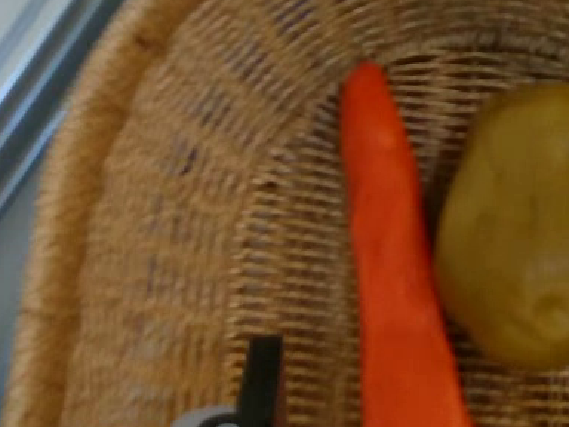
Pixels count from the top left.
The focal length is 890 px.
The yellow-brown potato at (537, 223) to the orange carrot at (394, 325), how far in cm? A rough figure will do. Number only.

6

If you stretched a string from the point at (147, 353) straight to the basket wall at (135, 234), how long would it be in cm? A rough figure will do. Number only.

4

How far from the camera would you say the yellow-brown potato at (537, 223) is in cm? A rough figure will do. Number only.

27

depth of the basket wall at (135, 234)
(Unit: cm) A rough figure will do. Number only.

32

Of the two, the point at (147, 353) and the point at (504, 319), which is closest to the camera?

point at (504, 319)

